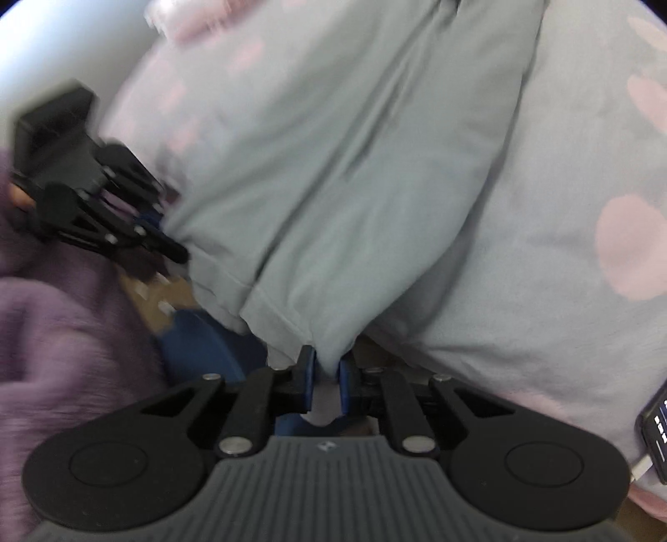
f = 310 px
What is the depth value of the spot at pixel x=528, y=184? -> 16.0 cm
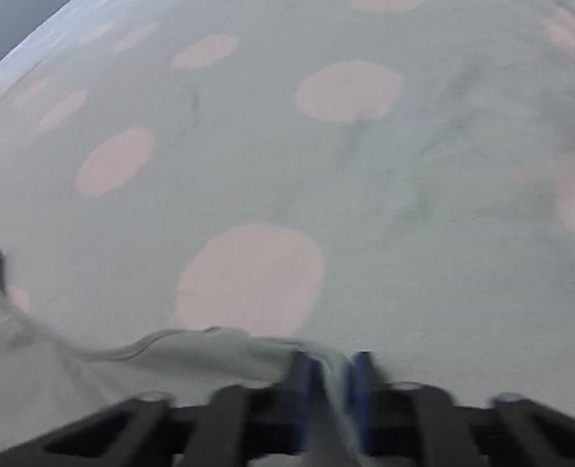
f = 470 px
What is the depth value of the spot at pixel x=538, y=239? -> 17.4 cm
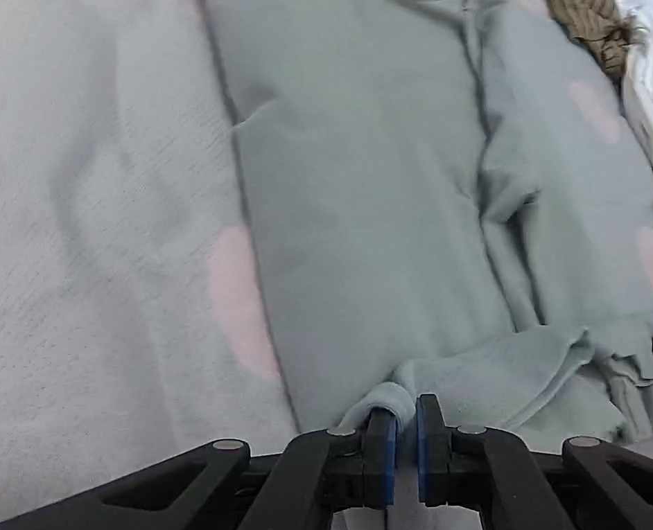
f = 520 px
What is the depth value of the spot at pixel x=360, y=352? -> 17.4 cm
